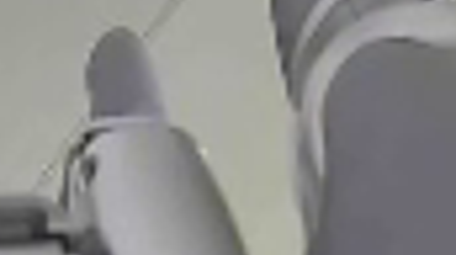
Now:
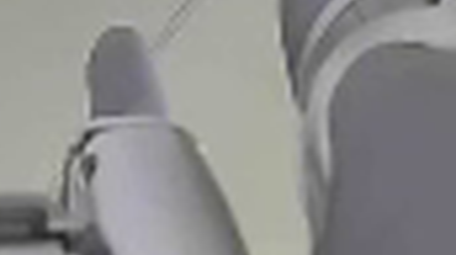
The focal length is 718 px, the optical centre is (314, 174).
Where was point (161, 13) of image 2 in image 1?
out of view
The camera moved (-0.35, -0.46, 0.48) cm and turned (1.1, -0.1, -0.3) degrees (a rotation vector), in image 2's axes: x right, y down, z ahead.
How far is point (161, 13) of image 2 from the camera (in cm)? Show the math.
In image 1: out of view, so can't triangulate
Depth ≈ 125.9 cm
